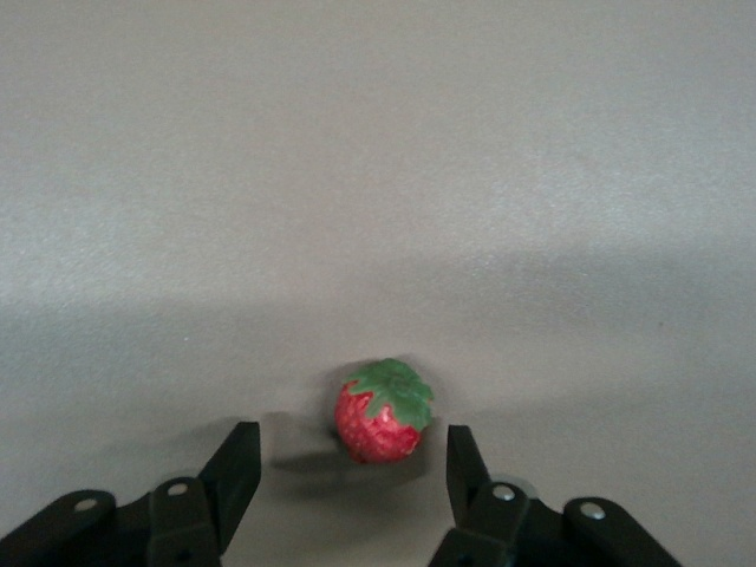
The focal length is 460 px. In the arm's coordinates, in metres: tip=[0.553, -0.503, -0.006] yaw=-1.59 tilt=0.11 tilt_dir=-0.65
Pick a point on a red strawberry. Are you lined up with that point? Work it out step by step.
Red strawberry: pixel (382, 414)
Going straight down, the gripper lands at: (352, 461)
Error right in the image ≈ 0.010 m
Error up in the image ≈ 0.023 m
Image right, in the arm's axes = (cos(yaw), sin(yaw)) = (cos(-1.59), sin(-1.59)) = (-0.019, -1.000)
Image up, in the arm's axes = (-sin(yaw), cos(yaw)) = (1.000, -0.019)
Move = error right × image right + error up × image up = 0.010 × (-0.019, -1.000) + 0.023 × (1.000, -0.019) = (0.023, -0.010) m
Goal = tip + move = (0.553, -0.503) + (0.023, -0.010) = (0.576, -0.513) m
Length of the move = √(0.023² + (-0.010)²) = 0.025 m
Lined up (within 0.02 m)? 0.025 ≥ 0.02, so no
